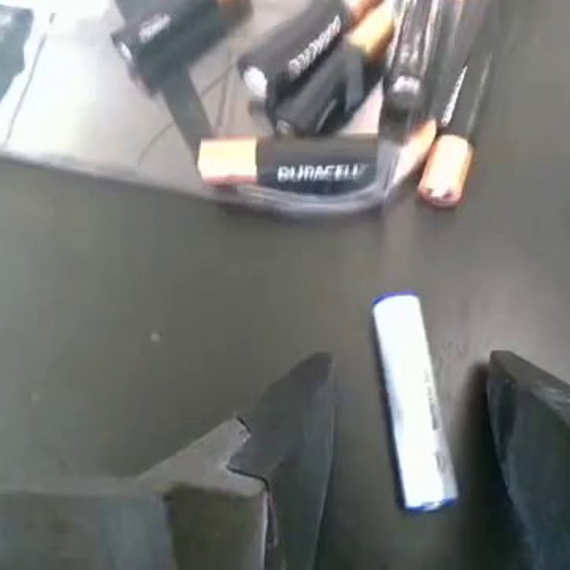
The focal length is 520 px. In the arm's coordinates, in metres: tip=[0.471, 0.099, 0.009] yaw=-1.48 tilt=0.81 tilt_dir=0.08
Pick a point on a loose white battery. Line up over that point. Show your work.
Loose white battery: at (412, 402)
Going straight down, the gripper lands at: (402, 382)
Error right in the picture ≈ 0.003 m
Error up in the picture ≈ -0.004 m
Picture right, in the arm's axes = (cos(yaw), sin(yaw)) = (cos(-1.48), sin(-1.48)) = (0.091, -0.996)
Picture up, in the arm's axes = (-sin(yaw), cos(yaw)) = (0.996, 0.091)
Move = error right * picture right + error up * picture up = 0.003 * (0.091, -0.996) + (-0.004) * (0.996, 0.091) = (-0.004, -0.003) m
New position = tip + move = (0.471, 0.099) + (-0.004, -0.003) = (0.467, 0.096) m
Distance to move = sqrt((-0.004)^2 + (-0.003)^2) = 0.005 m
Lined up before the move (within 0.02 m)? 0.005 < 0.02, so yes
